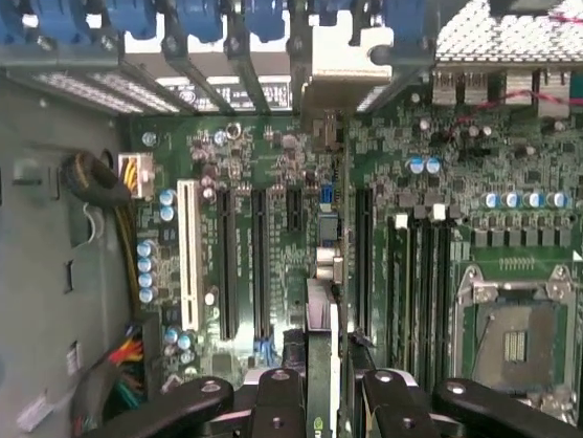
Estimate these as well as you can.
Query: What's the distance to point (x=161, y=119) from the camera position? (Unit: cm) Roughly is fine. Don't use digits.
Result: twenty-four centimetres
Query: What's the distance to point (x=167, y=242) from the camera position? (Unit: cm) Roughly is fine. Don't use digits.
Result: twenty-five centimetres
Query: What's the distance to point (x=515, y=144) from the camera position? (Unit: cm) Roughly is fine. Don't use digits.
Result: twenty-four centimetres
